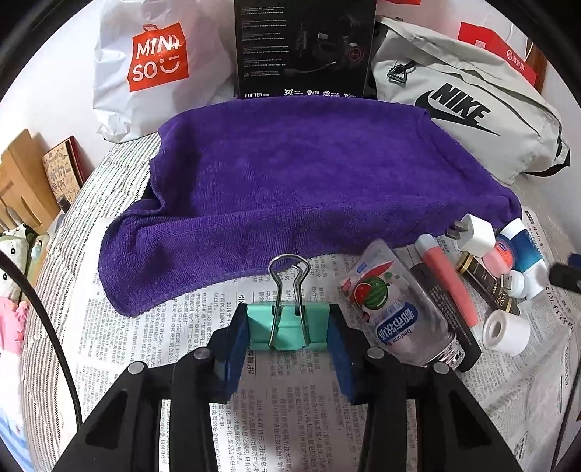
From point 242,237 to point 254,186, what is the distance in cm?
7.3

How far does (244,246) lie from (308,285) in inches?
1.77

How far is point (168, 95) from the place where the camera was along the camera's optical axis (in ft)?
0.755

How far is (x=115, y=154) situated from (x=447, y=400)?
42.5 centimetres

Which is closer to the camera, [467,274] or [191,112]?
[467,274]

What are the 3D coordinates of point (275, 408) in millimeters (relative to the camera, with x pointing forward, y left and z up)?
(88, 7, -85)

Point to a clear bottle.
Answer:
[398,310]

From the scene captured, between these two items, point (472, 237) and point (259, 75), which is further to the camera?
point (259, 75)

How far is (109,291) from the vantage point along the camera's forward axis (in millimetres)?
104

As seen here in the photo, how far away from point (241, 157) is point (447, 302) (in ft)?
0.695

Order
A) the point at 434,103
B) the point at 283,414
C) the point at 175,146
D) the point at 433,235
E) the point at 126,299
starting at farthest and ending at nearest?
1. the point at 434,103
2. the point at 175,146
3. the point at 433,235
4. the point at 126,299
5. the point at 283,414

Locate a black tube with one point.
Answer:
[445, 310]

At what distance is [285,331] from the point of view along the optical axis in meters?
0.104

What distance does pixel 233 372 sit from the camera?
2.72 inches

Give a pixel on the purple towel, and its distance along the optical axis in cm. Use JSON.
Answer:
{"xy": [291, 174], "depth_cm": 19.4}

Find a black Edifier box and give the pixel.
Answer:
(304, 45)

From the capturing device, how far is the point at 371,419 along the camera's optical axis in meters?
0.044

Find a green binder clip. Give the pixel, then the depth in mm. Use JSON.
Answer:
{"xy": [287, 322], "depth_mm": 104}

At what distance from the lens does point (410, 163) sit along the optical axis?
21.8 cm

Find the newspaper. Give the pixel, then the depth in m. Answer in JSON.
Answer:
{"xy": [291, 402], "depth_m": 0.091}

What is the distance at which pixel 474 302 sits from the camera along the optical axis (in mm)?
123

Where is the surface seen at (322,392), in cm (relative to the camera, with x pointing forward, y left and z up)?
(9.4, -1.7, -7.9)

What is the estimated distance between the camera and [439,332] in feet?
0.271
